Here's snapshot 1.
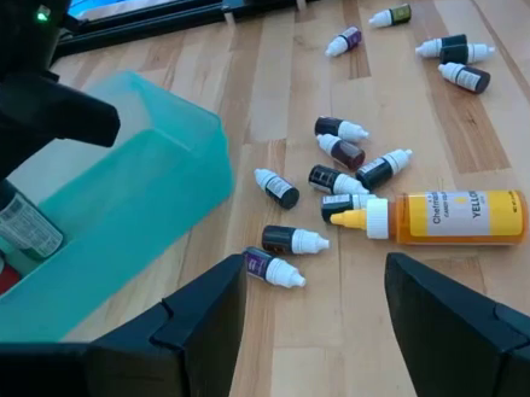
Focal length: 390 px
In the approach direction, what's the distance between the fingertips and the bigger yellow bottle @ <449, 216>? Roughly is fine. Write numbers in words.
thirteen centimetres
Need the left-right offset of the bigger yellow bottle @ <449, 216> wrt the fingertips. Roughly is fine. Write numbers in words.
nine centimetres to the right
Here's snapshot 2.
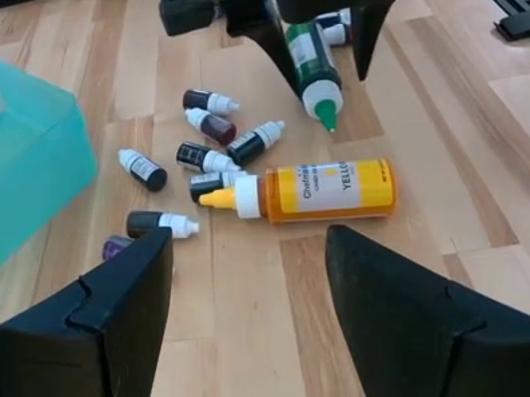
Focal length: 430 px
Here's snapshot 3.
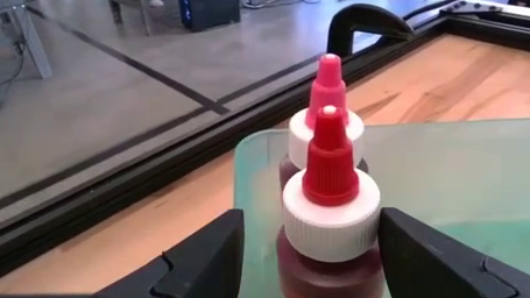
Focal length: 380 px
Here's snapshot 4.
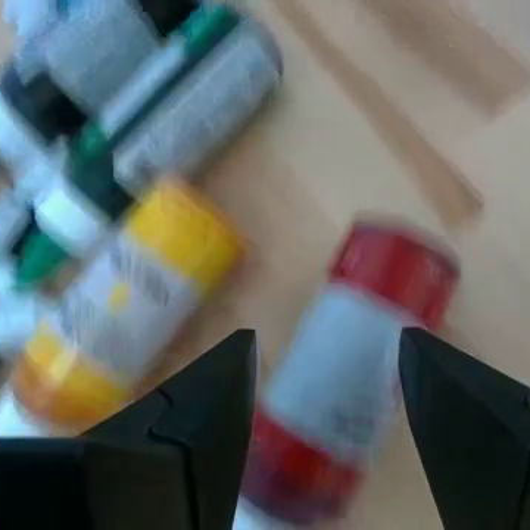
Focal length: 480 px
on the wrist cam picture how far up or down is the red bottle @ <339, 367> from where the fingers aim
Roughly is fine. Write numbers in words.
one centimetre down
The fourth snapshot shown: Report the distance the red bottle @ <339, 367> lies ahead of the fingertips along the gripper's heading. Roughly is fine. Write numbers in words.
one centimetre
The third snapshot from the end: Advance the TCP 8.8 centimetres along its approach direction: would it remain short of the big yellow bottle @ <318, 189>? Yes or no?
yes
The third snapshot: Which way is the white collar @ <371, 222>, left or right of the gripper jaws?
right
